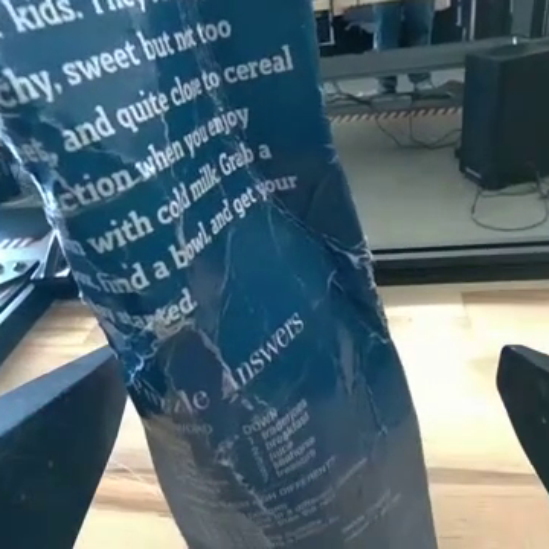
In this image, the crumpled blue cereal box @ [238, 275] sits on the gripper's left.
